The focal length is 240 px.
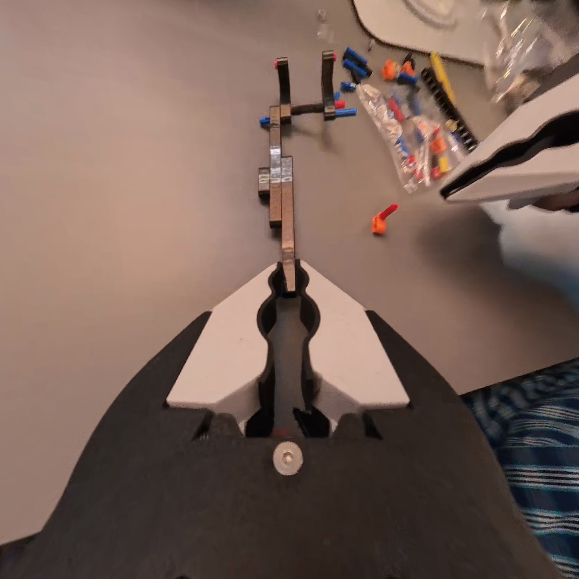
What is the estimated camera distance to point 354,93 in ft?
0.749

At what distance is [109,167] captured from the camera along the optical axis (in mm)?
149

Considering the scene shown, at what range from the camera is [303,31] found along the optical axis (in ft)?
0.750

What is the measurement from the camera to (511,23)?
0.281 metres

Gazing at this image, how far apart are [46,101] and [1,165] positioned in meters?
0.050

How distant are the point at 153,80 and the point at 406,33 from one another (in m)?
0.282

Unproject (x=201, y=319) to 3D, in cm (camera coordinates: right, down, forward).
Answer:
(-3.3, 1.1, 9.0)

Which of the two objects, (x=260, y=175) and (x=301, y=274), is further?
(x=260, y=175)

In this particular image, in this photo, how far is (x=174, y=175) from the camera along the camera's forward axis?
159mm

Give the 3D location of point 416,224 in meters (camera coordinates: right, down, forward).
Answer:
(0.110, -0.056, 0.209)

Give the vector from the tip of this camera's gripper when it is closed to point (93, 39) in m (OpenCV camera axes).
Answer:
(-0.134, -0.156, 0.015)

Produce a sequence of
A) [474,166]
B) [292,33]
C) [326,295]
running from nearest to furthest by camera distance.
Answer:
[326,295] < [474,166] < [292,33]

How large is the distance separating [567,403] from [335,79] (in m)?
0.324

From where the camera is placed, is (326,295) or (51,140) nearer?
(326,295)

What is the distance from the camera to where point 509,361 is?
0.200 meters

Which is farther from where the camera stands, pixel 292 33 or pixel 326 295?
pixel 292 33

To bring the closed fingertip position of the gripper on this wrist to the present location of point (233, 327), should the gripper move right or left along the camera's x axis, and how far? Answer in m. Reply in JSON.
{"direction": "left", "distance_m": 0.020}

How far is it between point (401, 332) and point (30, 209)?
239 millimetres

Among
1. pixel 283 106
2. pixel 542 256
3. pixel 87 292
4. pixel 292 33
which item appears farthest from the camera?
pixel 542 256

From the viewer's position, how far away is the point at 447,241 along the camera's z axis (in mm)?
214

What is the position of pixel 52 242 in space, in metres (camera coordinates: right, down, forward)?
(-0.127, -0.025, 0.130)

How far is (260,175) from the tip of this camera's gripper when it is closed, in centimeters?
6.9

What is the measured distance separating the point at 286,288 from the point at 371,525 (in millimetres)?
110

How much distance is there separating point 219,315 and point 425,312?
16.3 cm

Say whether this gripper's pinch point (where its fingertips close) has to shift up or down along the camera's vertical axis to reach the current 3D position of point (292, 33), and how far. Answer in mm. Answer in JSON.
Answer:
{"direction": "up", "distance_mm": 220}

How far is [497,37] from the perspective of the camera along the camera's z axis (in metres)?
0.281

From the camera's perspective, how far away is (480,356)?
0.193 m
